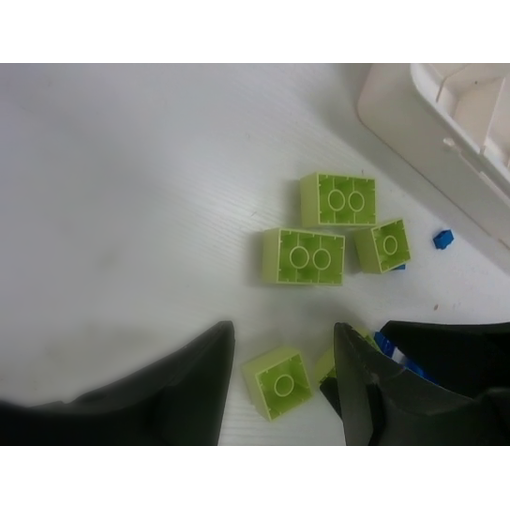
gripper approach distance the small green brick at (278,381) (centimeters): 1
